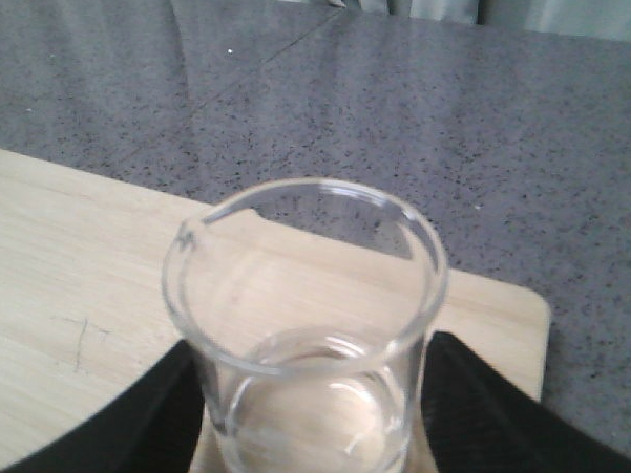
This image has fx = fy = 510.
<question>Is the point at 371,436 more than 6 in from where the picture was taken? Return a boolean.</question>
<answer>False</answer>
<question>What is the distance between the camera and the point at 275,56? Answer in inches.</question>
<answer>15.0 in.</answer>
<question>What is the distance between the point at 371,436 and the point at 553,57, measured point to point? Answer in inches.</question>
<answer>13.4 in.</answer>
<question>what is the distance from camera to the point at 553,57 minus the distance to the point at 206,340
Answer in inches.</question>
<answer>10.7 in.</answer>
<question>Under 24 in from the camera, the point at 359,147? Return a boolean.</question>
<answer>True</answer>
